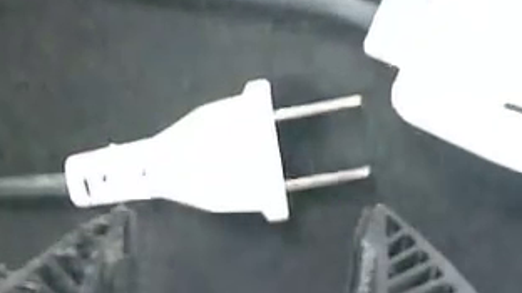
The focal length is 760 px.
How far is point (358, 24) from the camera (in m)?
0.135
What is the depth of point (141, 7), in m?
0.139
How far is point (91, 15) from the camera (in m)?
0.141
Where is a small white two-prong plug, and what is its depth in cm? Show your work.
Pixel: (213, 161)
Endpoints: (214, 212), (222, 100)
Size in pixels = sqrt((222 - 214)^2 + (212 - 100)^2) = 112 px
Real size ≈ 2.0 cm
Depth = focal length * real size / size in pixels = 760 * 2.0 / 112 = 13.6 cm
